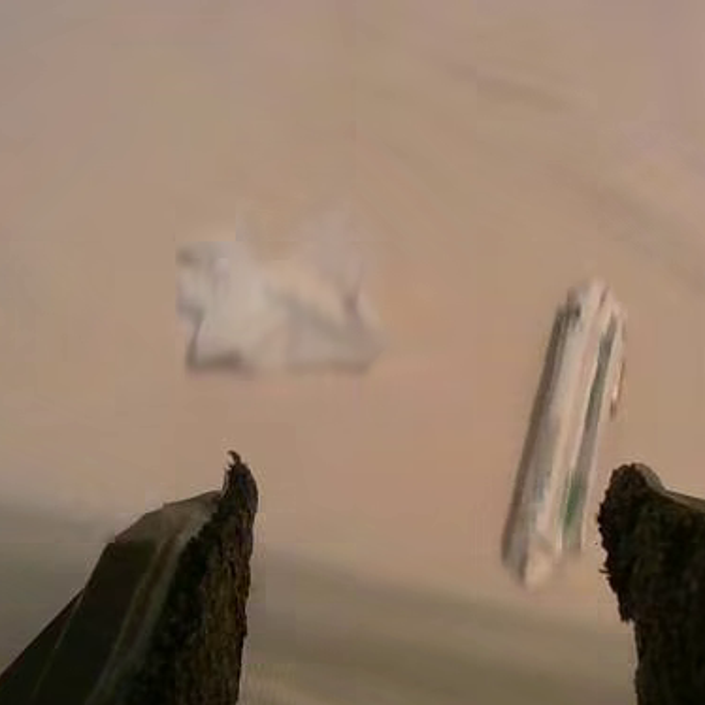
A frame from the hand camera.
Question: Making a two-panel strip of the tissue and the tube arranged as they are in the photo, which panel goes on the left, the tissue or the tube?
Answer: the tissue

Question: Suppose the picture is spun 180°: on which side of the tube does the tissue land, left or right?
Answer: right

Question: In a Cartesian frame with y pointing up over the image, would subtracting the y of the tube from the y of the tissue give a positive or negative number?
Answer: positive

